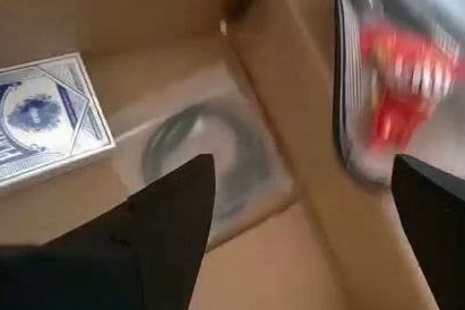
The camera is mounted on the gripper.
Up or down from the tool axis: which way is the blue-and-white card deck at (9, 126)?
Down
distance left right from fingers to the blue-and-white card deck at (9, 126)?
6.0 inches to the left
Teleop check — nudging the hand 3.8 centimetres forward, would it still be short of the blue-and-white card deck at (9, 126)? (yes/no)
Yes
